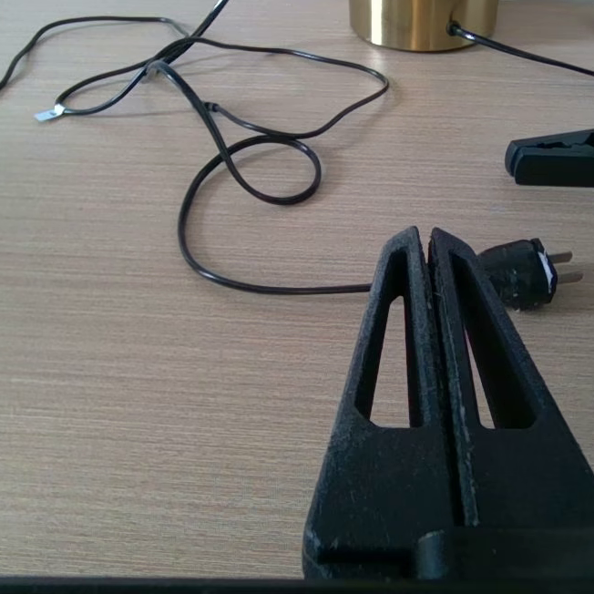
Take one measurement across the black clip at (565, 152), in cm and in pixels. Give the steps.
Physical size ≈ 3.1 cm
Edge pixels: (565, 133), (565, 186)
Size in pixels = 186 - 133 = 53 px
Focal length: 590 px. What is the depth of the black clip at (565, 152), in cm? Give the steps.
Depth = focal length × physical size / size in pixels = 590 × 3.1 / 53 = 34.5 cm
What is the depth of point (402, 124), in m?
0.388
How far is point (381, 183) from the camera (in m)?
0.345
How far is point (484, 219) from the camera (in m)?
0.324
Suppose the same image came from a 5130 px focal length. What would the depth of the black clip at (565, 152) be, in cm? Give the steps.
Depth = focal length × physical size / size in pixels = 5130 × 3.1 / 53 = 300.1 cm
